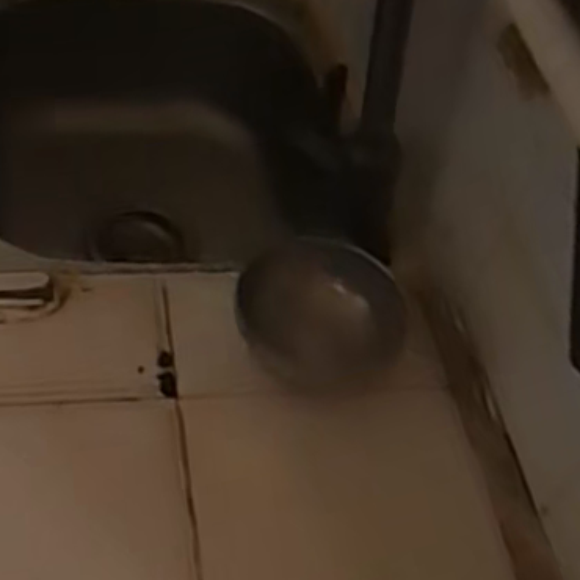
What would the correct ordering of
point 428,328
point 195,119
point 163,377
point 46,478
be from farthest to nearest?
1. point 195,119
2. point 428,328
3. point 163,377
4. point 46,478

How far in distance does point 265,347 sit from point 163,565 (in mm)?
155

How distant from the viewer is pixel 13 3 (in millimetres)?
881

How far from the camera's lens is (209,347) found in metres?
0.61

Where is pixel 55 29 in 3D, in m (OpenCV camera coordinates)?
(-0.238, -0.265, 0.910)

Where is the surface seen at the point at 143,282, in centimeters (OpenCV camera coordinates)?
(-10.2, -0.5, 64.5)

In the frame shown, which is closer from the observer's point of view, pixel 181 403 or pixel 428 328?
pixel 181 403

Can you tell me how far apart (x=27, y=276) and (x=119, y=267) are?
73 millimetres

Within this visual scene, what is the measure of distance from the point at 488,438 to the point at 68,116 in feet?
1.83

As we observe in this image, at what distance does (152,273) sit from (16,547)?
21.9 cm

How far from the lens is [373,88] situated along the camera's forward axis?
24.34 inches

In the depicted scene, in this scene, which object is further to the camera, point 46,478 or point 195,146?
point 195,146

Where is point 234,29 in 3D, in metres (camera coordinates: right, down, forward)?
(-0.057, -0.271, 0.945)

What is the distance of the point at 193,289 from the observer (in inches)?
25.15

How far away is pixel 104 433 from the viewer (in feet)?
1.85

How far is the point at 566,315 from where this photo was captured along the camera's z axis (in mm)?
545

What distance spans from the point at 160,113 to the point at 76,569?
1.862 ft

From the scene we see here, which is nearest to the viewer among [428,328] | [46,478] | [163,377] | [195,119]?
[46,478]

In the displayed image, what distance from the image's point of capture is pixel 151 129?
3.177 feet

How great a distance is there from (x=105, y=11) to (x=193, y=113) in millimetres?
140

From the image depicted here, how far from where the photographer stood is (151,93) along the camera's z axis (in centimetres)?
95.7

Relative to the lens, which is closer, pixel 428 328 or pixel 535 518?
pixel 535 518

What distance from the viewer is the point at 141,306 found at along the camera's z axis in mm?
625
